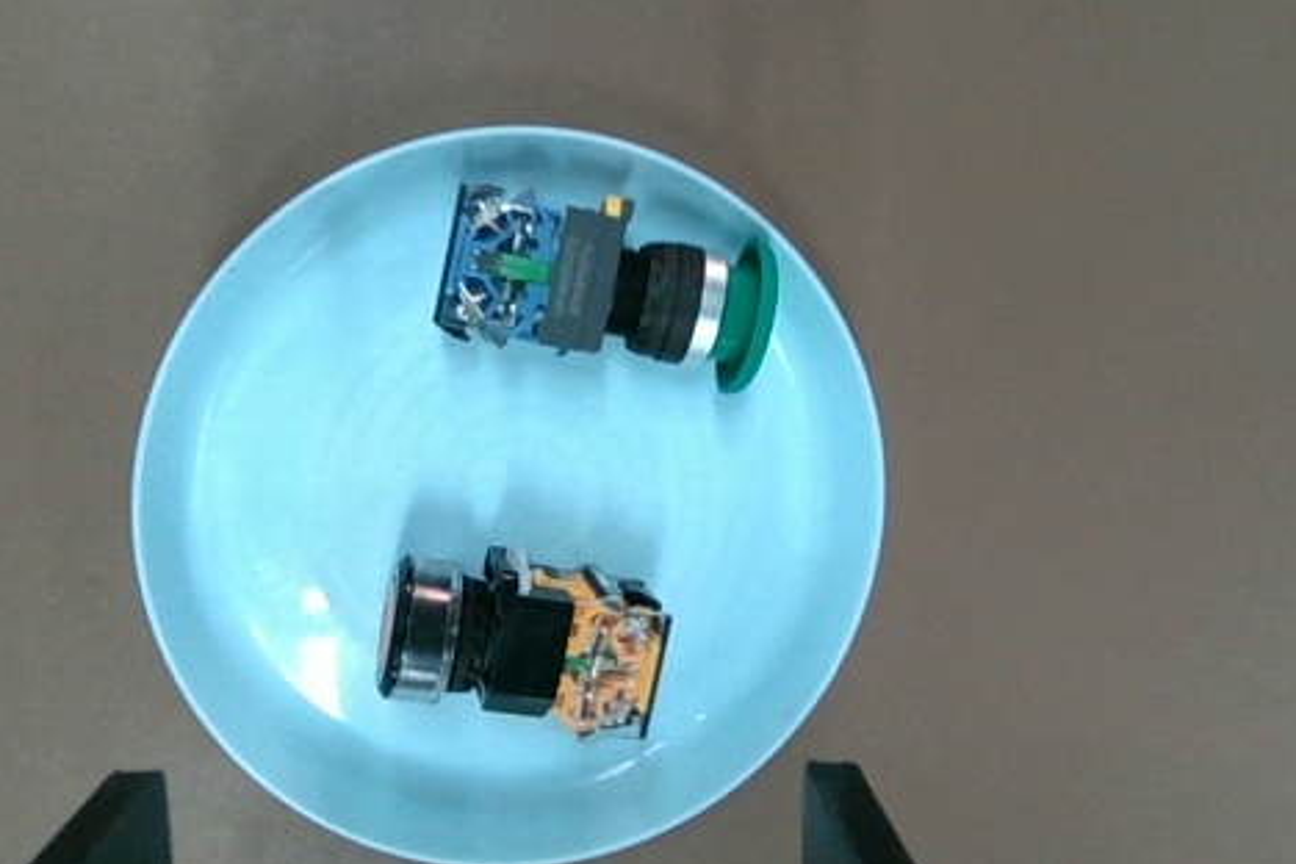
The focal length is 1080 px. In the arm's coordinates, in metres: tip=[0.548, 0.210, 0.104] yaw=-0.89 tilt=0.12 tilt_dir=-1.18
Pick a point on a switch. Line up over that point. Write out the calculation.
Switch: pixel (530, 643)
Spot straight below the gripper: (471, 603)
Gap right in the picture ≈ 0.013 m
Gap up in the picture ≈ -0.009 m
Picture right, in the arm's axes = (cos(yaw), sin(yaw)) = (cos(-0.89), sin(-0.89)) = (0.629, -0.777)
Picture up, in the arm's axes = (-sin(yaw), cos(yaw)) = (0.777, 0.629)
Move = gap right * picture right + gap up * picture up = 0.013 * (0.629, -0.777) + (-0.009) * (0.777, 0.629) = (0.001, -0.016) m
Goal = tip + move = (0.548, 0.210) + (0.001, -0.016) = (0.549, 0.194) m
Distance to move = sqrt(0.001^2 + (-0.016)^2) = 0.016 m
Lined up before the move (within 0.02 m)? 0.016 < 0.02, so yes
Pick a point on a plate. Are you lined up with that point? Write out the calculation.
Plate: pixel (247, 486)
Spot straight below the gripper: (471, 603)
Gap right in the picture ≈ -0.054 m
Gap up in the picture ≈ 0.026 m
Picture right, in the arm's axes = (cos(yaw), sin(yaw)) = (cos(-0.89), sin(-0.89)) = (0.629, -0.777)
Picture up, in the arm's axes = (-sin(yaw), cos(yaw)) = (0.777, 0.629)
Move = gap right * picture right + gap up * picture up = -0.054 * (0.629, -0.777) + 0.026 * (0.777, 0.629) = (-0.014, 0.058) m
Goal = tip + move = (0.548, 0.210) + (-0.014, 0.058) = (0.534, 0.268) m
Distance to move = sqrt((-0.014)^2 + 0.058^2) = 0.060 m
Lined up (within 0.02 m)? 0.060 >= 0.02, so no
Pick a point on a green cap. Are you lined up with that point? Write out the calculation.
Green cap: pixel (749, 317)
Spot straight below the gripper: (471, 603)
Gap right in the picture ≈ 0.068 m
Gap up in the picture ≈ 0.065 m
Picture right, in the arm's axes = (cos(yaw), sin(yaw)) = (cos(-0.89), sin(-0.89)) = (0.629, -0.777)
Picture up, in the arm's axes = (-sin(yaw), cos(yaw)) = (0.777, 0.629)
Move = gap right * picture right + gap up * picture up = 0.068 * (0.629, -0.777) + 0.065 * (0.777, 0.629) = (0.093, -0.012) m
Goal = tip + move = (0.548, 0.210) + (0.093, -0.012) = (0.641, 0.198) m
Distance to move = sqrt(0.093^2 + (-0.012)^2) = 0.094 m
Lined up (within 0.02 m)? 0.094 >= 0.02, so no
